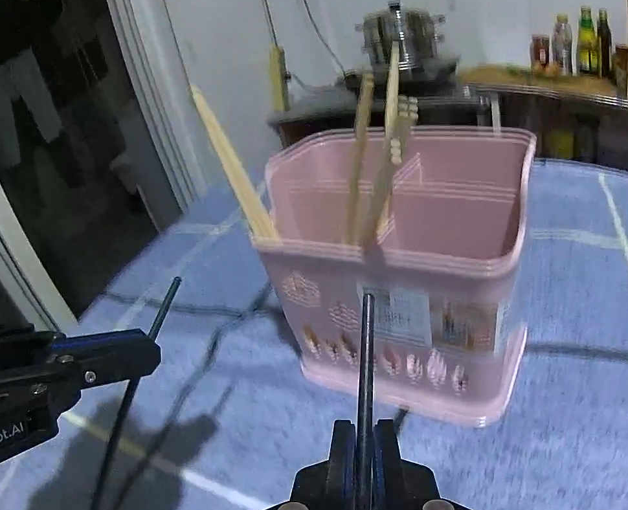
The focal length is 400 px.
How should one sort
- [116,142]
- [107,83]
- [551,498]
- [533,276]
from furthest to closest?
1. [116,142]
2. [107,83]
3. [533,276]
4. [551,498]

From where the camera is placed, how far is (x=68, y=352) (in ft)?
0.474

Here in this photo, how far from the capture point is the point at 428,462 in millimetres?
191

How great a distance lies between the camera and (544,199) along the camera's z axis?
1.289 feet

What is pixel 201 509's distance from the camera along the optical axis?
202 millimetres

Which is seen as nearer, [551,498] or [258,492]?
[551,498]

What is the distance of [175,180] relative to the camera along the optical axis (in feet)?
4.392

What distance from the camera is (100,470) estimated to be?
246 millimetres

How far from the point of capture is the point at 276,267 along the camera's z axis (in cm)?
22.8

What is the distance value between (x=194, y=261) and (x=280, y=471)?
31.9 centimetres

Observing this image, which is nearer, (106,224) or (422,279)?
(422,279)

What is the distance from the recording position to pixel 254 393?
0.891 feet

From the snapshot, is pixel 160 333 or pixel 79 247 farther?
pixel 79 247

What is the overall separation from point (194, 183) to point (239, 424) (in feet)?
3.699

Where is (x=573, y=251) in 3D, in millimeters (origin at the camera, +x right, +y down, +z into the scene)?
(235, -13, 311)

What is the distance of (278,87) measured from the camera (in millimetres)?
1321

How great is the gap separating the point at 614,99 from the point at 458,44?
2.372 feet

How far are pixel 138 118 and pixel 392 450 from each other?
1960 millimetres

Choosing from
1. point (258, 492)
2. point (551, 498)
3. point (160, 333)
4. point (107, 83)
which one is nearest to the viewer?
point (551, 498)

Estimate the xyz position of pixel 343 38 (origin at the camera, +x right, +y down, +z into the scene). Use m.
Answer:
(0.097, -0.948, 1.543)

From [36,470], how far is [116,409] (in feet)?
0.356

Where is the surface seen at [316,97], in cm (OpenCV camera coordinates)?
(-0.4, -60.5, 144.1)

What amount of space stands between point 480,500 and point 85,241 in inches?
136.67
